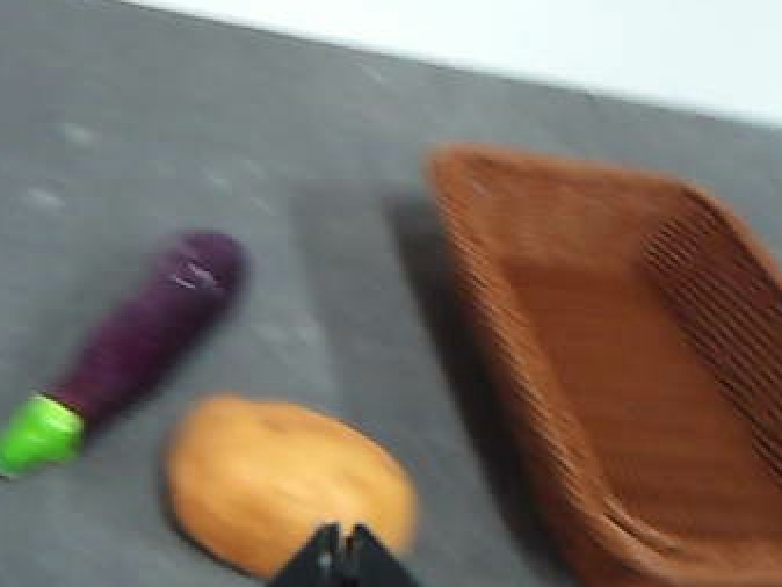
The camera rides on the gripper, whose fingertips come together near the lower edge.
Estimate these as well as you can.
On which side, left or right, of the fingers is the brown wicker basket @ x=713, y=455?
For the brown wicker basket, it's right.
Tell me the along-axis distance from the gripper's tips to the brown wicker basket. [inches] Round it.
14 inches in the pointing direction.
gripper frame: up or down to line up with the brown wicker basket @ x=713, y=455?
The gripper should go down.
